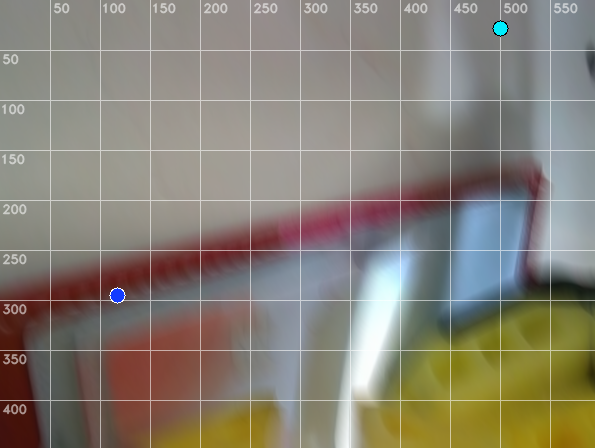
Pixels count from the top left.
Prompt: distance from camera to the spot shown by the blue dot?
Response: The camera is 8.3 cm from the spot shown by the blue dot.

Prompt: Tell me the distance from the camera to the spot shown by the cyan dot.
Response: Estimated at 13.2 cm.

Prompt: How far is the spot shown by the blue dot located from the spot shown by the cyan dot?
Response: 11.4 cm

